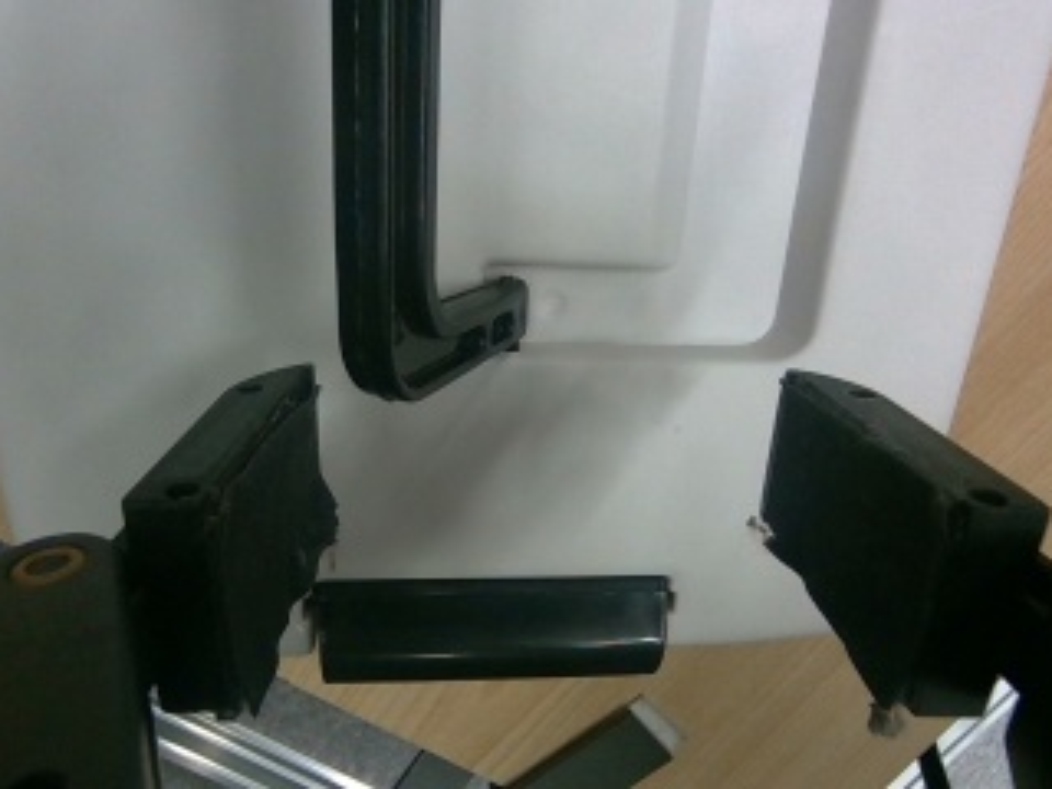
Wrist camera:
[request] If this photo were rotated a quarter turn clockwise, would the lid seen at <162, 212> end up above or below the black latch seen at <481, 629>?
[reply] above
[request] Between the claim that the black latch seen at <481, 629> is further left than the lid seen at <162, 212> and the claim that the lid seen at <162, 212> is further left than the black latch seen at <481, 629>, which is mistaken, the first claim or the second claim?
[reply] the first claim
